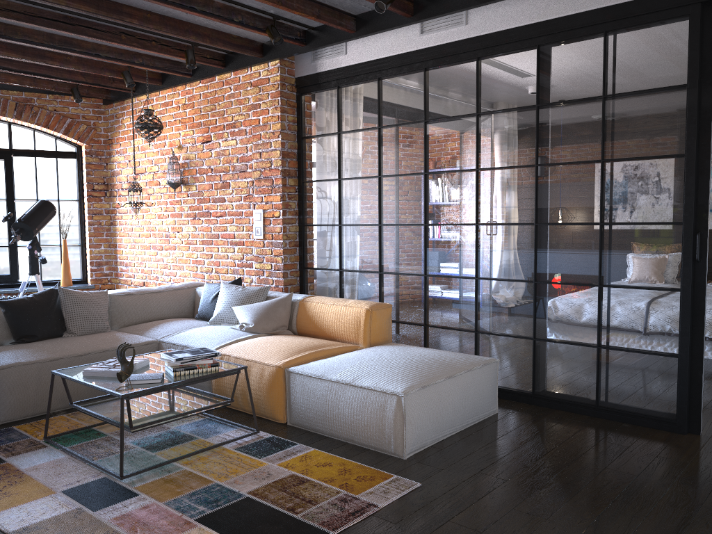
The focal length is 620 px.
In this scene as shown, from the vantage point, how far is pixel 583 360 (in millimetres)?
3842

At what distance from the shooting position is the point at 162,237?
6.48 meters

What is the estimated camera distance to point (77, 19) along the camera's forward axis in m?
4.53

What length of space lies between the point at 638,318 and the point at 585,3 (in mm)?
1889

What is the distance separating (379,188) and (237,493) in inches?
107

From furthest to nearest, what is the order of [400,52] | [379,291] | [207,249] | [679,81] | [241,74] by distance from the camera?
[207,249], [241,74], [379,291], [400,52], [679,81]

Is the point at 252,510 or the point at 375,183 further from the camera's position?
the point at 375,183

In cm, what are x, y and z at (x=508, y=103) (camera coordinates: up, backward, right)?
(110, -406, 100)

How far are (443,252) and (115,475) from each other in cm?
260

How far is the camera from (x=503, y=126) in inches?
161

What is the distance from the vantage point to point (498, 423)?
370 cm

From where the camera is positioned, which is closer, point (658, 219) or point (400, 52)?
point (658, 219)

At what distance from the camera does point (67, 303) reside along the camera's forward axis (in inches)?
178

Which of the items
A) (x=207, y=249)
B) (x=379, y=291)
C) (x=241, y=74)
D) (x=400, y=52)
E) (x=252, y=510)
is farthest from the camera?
(x=207, y=249)

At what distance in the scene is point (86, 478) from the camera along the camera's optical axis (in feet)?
9.61

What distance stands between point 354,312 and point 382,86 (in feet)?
5.78

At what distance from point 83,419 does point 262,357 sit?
117 cm

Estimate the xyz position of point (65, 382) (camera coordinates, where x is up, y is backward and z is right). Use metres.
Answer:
(-0.61, -3.41, -1.61)

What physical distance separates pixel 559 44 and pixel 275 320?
267cm

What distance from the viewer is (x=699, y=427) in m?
3.47

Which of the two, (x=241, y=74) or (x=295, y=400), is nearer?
(x=295, y=400)

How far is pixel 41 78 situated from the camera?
6313 millimetres

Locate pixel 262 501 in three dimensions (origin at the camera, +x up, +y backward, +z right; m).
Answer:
(-1.00, -2.67, -0.40)
